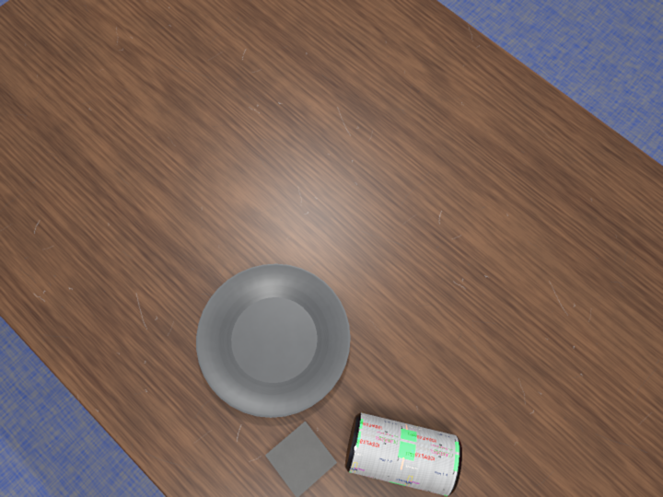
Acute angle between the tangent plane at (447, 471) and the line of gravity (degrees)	77
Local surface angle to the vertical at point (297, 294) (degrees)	68
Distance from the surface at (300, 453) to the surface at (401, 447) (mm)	125
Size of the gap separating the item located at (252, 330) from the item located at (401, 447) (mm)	42
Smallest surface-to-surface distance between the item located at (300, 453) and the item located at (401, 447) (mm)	12
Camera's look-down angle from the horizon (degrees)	71
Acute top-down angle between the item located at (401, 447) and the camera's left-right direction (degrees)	13
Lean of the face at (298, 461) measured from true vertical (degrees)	90
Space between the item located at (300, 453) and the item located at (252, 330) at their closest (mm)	16
